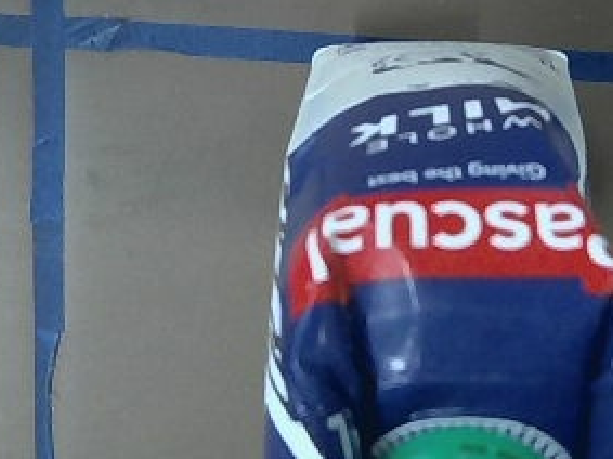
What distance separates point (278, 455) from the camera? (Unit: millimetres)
204 mm
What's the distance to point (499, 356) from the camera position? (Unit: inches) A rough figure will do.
5 in
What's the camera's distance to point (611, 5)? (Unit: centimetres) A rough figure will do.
31 cm
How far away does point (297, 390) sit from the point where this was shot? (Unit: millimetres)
133 mm
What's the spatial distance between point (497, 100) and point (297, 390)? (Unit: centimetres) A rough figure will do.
7 cm
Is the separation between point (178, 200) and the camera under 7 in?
No
